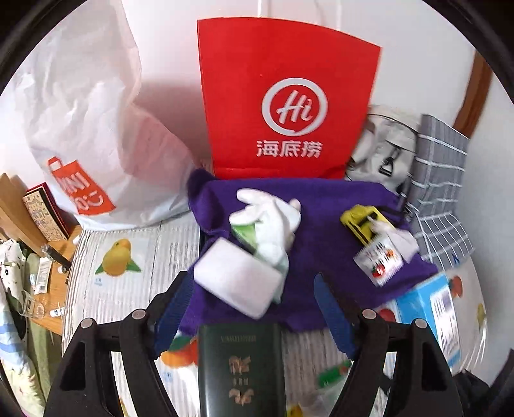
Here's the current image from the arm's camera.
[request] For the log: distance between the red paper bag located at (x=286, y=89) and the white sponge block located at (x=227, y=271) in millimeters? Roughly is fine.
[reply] 216
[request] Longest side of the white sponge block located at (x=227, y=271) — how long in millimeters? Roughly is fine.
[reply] 81
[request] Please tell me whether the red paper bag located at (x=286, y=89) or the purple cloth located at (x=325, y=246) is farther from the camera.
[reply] purple cloth
